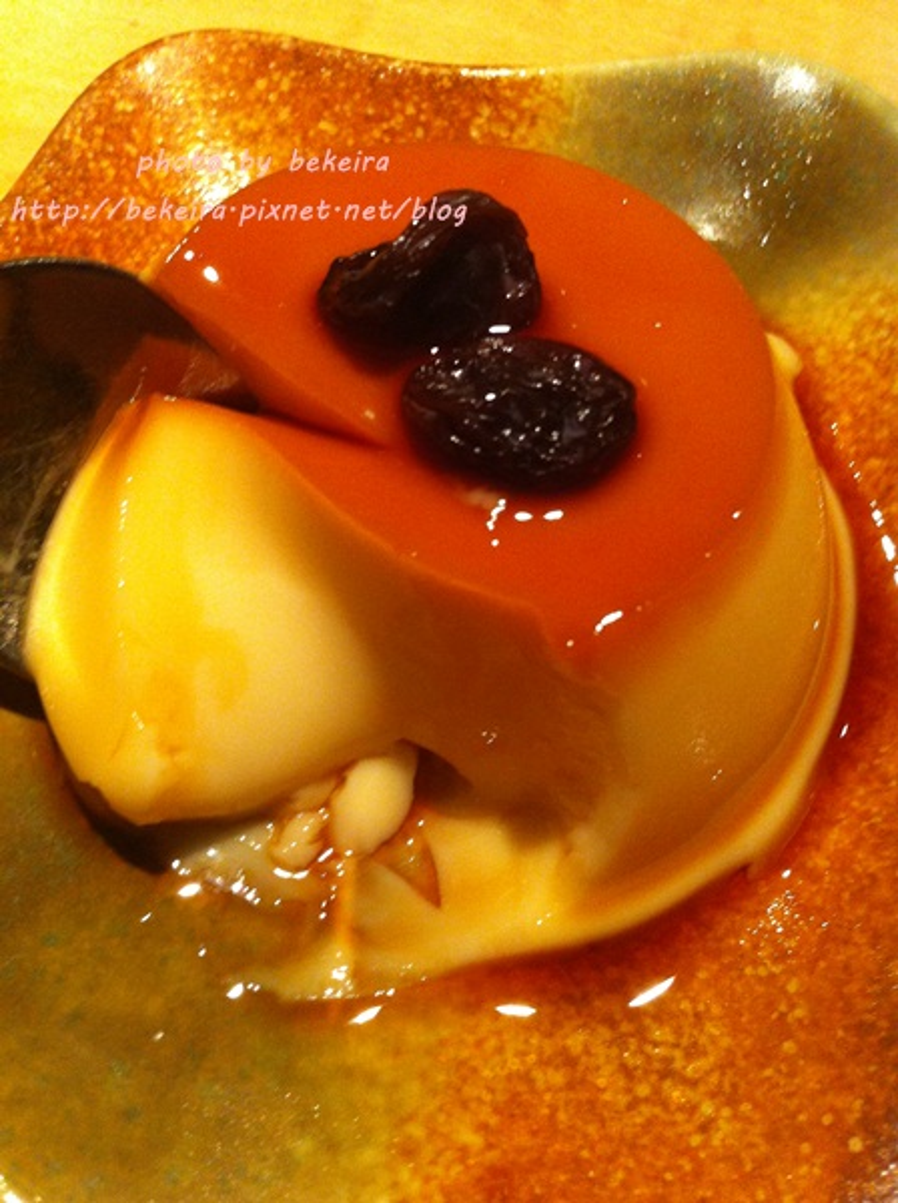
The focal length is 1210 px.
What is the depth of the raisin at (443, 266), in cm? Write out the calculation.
Endpoints: (316, 306), (530, 249)
Physical span ≈ 2.0 cm
Apparent span = sqrt((530 - 316)^2 + (306 - 249)^2) = 221 px
Distance = focal length * physical span / apparent span = 1210 * 2.0 / 221 = 11.0 cm
